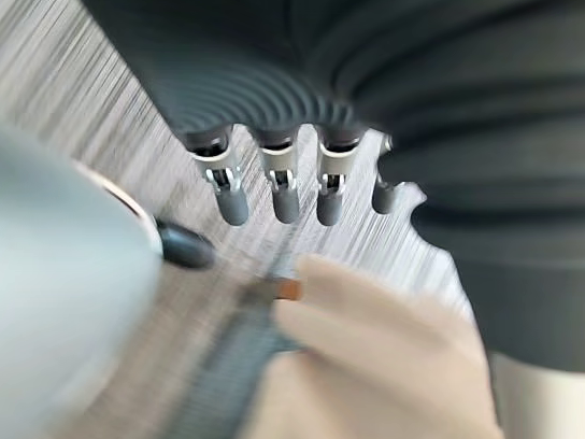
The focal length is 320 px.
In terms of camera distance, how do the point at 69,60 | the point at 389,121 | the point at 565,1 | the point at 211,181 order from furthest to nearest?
the point at 69,60
the point at 211,181
the point at 389,121
the point at 565,1

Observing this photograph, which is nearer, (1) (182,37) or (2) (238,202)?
(1) (182,37)

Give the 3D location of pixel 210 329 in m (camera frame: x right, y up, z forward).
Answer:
(-0.149, -0.200, 0.577)

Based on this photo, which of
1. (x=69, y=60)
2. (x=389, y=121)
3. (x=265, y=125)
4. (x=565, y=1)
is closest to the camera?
(x=565, y=1)

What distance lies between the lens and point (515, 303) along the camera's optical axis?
6.8cm

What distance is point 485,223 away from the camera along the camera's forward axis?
63 mm

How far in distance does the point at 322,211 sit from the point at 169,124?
4.14 inches

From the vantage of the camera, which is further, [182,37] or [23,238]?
[23,238]

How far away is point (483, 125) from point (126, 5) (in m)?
0.07

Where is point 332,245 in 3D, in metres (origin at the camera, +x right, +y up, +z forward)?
(0.083, -0.055, 0.667)

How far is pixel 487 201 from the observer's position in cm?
6.2

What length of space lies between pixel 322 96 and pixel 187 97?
37 millimetres

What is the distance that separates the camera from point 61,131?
1.679 ft

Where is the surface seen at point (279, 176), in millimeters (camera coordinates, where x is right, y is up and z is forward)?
(-7, 21, 167)

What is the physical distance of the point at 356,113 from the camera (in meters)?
0.07

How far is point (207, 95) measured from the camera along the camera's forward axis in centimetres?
8.8

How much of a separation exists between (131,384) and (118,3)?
0.61 metres

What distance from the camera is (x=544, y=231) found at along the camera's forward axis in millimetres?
56

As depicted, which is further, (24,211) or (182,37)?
(24,211)

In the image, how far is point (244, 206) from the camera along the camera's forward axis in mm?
176

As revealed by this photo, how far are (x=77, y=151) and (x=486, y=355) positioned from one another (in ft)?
1.94

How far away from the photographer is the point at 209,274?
0.58 metres
